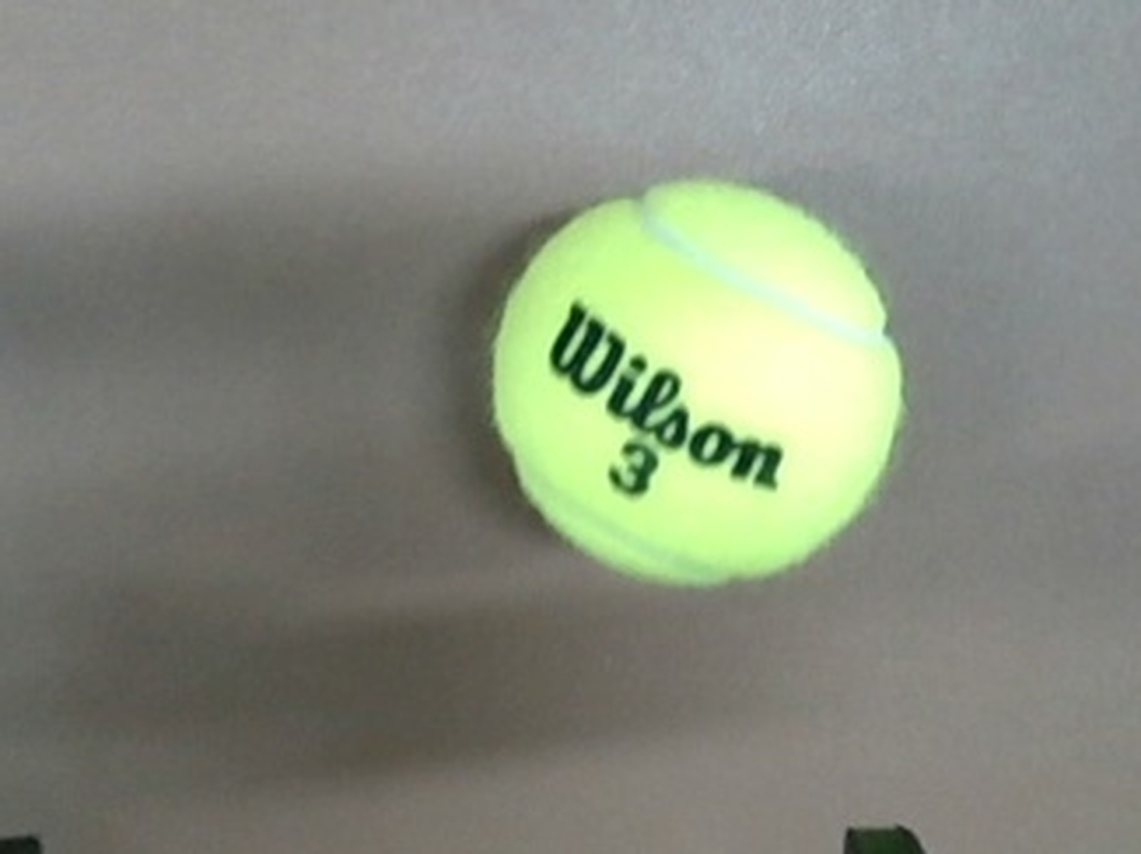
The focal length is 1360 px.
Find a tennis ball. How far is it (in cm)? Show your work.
Pixel: (694, 365)
Endpoints: (507, 448), (883, 323)
Size in pixels = √((883 − 507)² + (448 − 323)²) = 396 px
Real size ≈ 6.4 cm
Distance = focal length × real size / size in pixels = 1360 × 6.4 / 396 = 22.0 cm
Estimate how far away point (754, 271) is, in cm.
21.2
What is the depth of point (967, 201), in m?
0.260
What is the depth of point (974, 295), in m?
0.263
